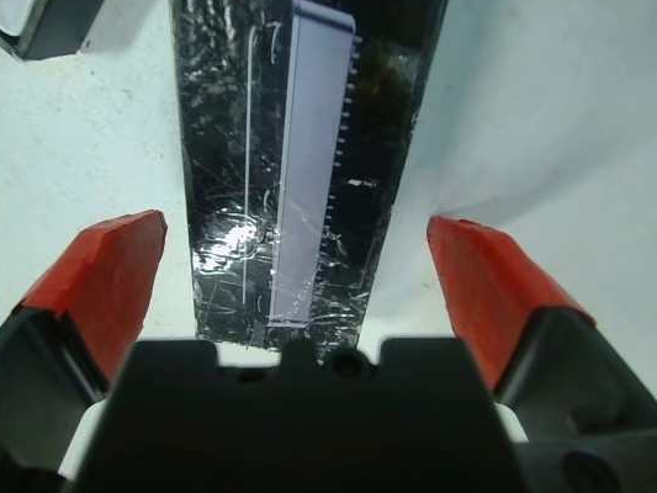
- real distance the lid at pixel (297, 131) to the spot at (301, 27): 2 centimeters
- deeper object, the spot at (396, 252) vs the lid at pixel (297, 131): The spot at (396, 252)
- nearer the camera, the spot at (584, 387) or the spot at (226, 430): The spot at (226, 430)
